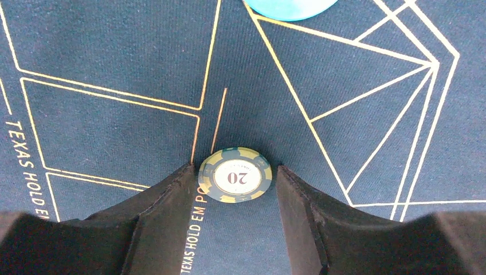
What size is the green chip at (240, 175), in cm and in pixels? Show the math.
Actual size: about 4.3 cm
Opposite edges: (198, 175), (271, 175)
Size in pixels = 271 - 198 = 73 px
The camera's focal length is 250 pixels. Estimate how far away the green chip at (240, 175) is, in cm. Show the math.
Depth = focal length * actual size / size in pixels = 250 * 4.3 / 73 = 14.7 cm
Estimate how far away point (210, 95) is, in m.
0.12
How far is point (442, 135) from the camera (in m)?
0.13
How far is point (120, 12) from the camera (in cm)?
10.2
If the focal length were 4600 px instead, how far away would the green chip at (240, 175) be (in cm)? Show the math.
Depth = focal length * actual size / size in pixels = 4600 * 4.3 / 73 = 271.0 cm
